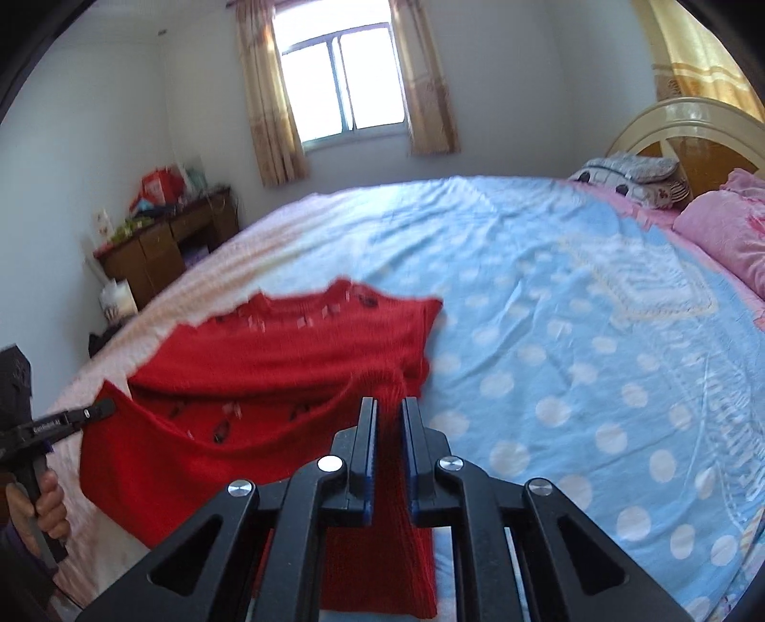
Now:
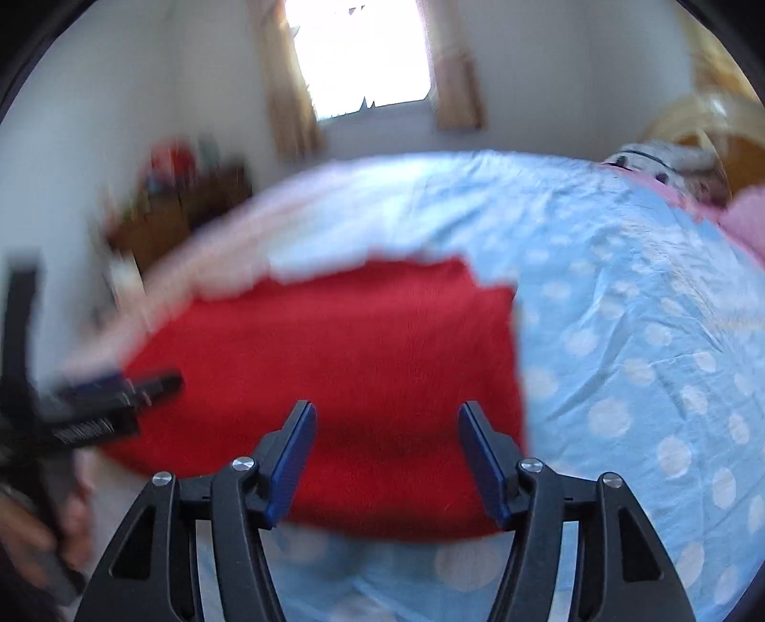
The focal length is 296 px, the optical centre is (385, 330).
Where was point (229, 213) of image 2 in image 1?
[217, 238]
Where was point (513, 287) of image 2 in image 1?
[441, 300]
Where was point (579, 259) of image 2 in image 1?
[503, 274]
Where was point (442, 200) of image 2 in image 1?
[403, 229]
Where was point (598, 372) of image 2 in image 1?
[493, 354]
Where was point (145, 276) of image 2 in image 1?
[138, 298]
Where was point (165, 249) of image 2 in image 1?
[158, 273]
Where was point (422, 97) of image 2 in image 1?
[400, 120]
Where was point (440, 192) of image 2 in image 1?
[402, 222]
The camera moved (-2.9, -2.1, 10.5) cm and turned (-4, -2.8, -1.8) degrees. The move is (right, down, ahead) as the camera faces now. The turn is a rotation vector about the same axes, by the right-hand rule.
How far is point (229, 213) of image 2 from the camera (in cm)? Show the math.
Match in image 1: (217, 238)
Lens distortion: too large to triangulate
Estimated depth ≈ 189.6 cm
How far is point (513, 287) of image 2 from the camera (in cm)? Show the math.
Match in image 1: (441, 300)
Lens distortion: too large to triangulate
Estimated depth ≈ 25.0 cm
